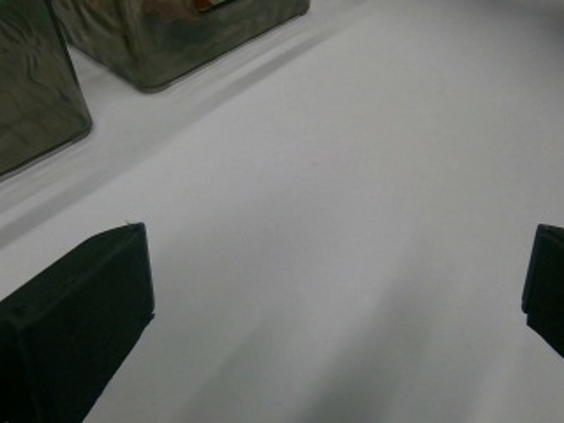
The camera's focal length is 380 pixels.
| camera range to the spot at pixel <96, 314> | 70 mm. |
| the spot at pixel <342, 277> depth | 152 mm. |
| greater camera distance (the spot at pixel <369, 154>, the spot at pixel <474, 245>) | The spot at pixel <369, 154>. |
| lens-to-spot at pixel <106, 157> distance | 181 mm. |
| sensor-to-spot at pixel <556, 363> distance | 136 mm. |
